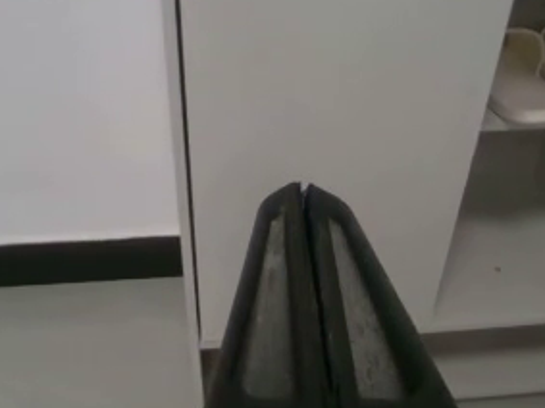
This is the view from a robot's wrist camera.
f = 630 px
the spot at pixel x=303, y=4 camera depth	45.0 centimeters.
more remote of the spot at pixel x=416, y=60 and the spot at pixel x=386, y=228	The spot at pixel x=386, y=228.
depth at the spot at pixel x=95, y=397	78.0 centimeters.
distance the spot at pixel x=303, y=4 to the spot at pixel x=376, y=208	20.6 centimeters.
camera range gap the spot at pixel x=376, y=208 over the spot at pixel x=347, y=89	7.9 centimeters.
